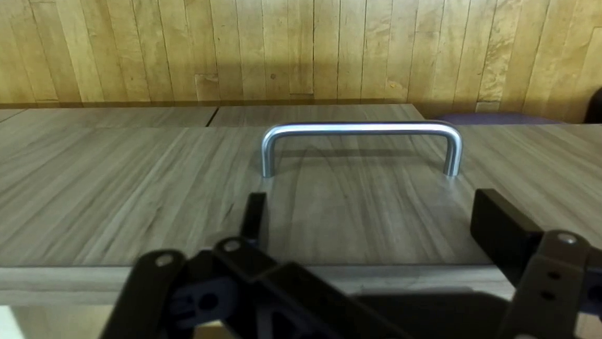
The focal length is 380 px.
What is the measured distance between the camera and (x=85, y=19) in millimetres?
865

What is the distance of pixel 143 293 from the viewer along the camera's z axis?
0.313 feet

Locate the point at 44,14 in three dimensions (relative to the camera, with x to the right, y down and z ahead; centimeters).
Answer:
(-58.2, -35.1, 86.4)

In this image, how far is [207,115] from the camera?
785mm

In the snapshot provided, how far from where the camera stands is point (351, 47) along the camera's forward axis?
2.923ft

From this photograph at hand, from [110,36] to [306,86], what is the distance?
46.7 cm

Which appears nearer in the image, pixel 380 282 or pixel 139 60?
pixel 380 282

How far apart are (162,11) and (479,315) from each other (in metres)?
0.93

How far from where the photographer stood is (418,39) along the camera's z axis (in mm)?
884

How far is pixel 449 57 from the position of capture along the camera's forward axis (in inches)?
35.53

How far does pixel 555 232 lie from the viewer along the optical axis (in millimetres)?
121

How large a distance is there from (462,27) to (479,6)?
53 mm

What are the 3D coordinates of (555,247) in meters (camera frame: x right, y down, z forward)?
(0.075, 0.023, 0.114)

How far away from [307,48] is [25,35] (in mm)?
658

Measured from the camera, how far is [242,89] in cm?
93.3

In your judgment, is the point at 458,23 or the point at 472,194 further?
the point at 458,23

